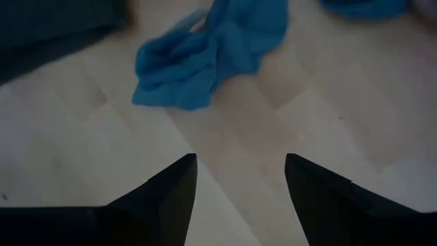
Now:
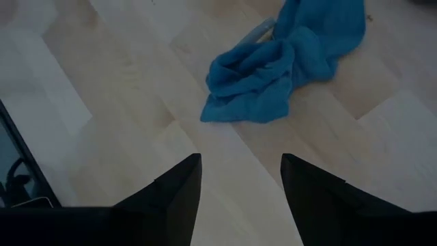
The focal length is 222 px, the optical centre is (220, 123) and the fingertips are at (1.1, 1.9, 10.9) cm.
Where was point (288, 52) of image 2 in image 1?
[211, 46]
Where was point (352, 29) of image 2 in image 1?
[275, 29]
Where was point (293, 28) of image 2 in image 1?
[222, 21]
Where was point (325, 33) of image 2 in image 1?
[251, 30]
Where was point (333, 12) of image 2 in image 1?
[259, 11]
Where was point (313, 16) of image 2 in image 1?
[241, 12]
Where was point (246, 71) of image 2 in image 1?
[175, 59]
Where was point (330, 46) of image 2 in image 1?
[254, 43]
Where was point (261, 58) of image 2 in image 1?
[190, 48]
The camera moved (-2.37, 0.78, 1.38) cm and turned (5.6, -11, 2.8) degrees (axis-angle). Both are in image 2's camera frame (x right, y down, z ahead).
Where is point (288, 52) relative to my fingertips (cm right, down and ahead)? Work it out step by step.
Same point in image 1: (211, 46)
Lens distortion: small
With the camera's turn undone = (211, 46) rotated by (-5.6, 11, -2.8) degrees = (250, 69)
Disparity in x = 250 - 288 = -38 px
Pixels from centre = 250 - 220 = 30 px
Depth = (focal length · move right - pixels from centre · move ahead) / disparity = (222 · (-2.37) - 30 · 1.38) / (-38) = (-526.14 - 41.4) / (-38) = -567.54 / (-38) = 14.9 cm
Right of the camera = (x - centre x) · depth / focal length = (288 - 220) · 14.9 / 222 = 4.6 cm
Down from the camera = (y - centre y) · depth / focal length = (52 - 123) · 14.9 / 222 = -4.8 cm
From the fingertips = (right, down, depth) - fingertips = (4.6, -4.8, 14.9) - (1.1, 1.9, 10.9) = (3.5, -6.7, 4.0) cm
Would the fingertips close on that exact spot? no
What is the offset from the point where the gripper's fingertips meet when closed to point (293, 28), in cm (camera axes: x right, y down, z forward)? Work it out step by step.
Same point in image 1: (222, 21)
Lens distortion: small
With the camera's turn undone = (222, 21) rotated by (-5.6, 11, -2.8) degrees = (260, 44)
Disparity in x = 260 - 293 = -33 px
Pixels from centre = 260 - 220 = 40 px
Depth = (focal length · move right - pixels from centre · move ahead) / disparity = (222 · (-2.37) - 40 · 1.38) / (-33) = (-526.14 - 55.2) / (-33) = -581.34 / (-33) = 17.6 cm
Right of the camera = (x - centre x) · depth / focal length = (293 - 220) · 17.6 / 222 = 5.8 cm
Down from the camera = (y - centre y) · depth / focal length = (28 - 123) · 17.6 / 222 = -7.5 cm
From the fingertips = (right, down, depth) - fingertips = (5.8, -7.5, 17.6) - (1.1, 1.9, 10.9) = (4.7, -9.4, 6.7) cm
Would the fingertips close on that exact spot? no
